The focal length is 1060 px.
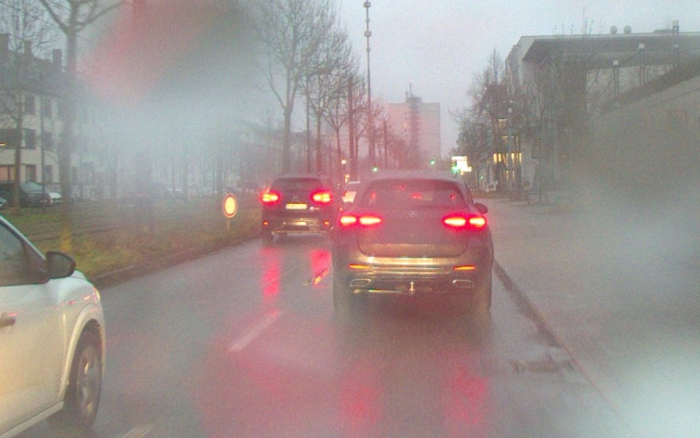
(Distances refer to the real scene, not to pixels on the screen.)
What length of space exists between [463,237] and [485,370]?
1.36 m

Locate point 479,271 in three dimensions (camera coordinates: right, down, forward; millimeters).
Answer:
(1390, 538, 11328)

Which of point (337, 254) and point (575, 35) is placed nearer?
point (337, 254)

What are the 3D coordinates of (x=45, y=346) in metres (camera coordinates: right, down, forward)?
(-1.60, 0.64, 5.73)

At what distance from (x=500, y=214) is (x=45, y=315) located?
6.42 meters

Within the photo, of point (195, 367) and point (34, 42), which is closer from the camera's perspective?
point (195, 367)

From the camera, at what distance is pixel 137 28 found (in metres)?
21.3

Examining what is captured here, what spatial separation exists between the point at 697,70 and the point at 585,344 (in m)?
42.6

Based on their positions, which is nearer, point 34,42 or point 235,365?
point 235,365

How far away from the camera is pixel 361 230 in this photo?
11400 millimetres

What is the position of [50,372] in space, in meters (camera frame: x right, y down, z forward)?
(-1.60, 0.78, 5.82)

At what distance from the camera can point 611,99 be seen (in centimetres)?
4815

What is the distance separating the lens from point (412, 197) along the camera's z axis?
1142cm

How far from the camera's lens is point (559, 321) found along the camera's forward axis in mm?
11142

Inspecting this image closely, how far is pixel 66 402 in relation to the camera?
6.12m

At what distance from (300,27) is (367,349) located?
101 feet

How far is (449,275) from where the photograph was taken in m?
11.4

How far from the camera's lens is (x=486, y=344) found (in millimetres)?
11262

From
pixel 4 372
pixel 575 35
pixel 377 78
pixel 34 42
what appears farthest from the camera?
pixel 34 42

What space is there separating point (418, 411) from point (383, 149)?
2.68m

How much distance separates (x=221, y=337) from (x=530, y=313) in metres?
3.30

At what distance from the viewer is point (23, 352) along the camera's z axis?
5.50 m

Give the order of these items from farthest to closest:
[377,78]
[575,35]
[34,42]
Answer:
[34,42] > [575,35] > [377,78]
